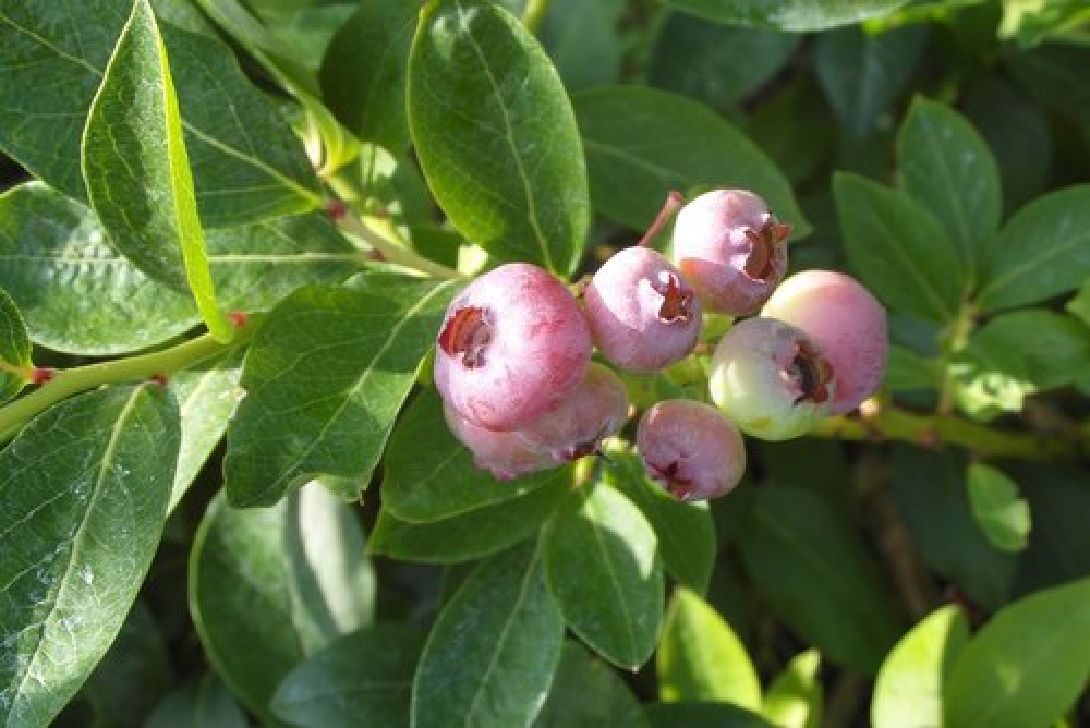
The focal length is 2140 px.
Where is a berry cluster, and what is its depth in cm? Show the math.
Position in the image: (655, 330)
Edge pixels: (437, 382), (881, 317)
Span in the image = sqrt((881 - 437)**2 + (382 - 317)**2) = 449 px
Physical span ~ 3.5 cm
Distance = focal length * physical span / span in the image = 2140 * 3.5 / 449 = 16.7 cm
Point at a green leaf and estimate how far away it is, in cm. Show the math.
Position in the image: (328, 382)
Edge pixels: (232, 502), (417, 280)
Span in the image = sqrt((417 - 232)**2 + (502 - 280)**2) = 289 px
Physical span ~ 2.4 cm
Distance = focal length * physical span / span in the image = 2140 * 2.4 / 289 = 17.8 cm
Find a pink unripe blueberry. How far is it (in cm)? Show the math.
Position in the image: (511, 347)
Edge pixels: (467, 419), (554, 277)
Span in the image = sqrt((554 - 467)**2 + (419 - 277)**2) = 167 px
Physical span ~ 1.2 cm
Distance = focal length * physical span / span in the image = 2140 * 1.2 / 167 = 15.4 cm
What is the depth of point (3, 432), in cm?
17.7
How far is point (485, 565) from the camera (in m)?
0.212
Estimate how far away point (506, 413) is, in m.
0.157
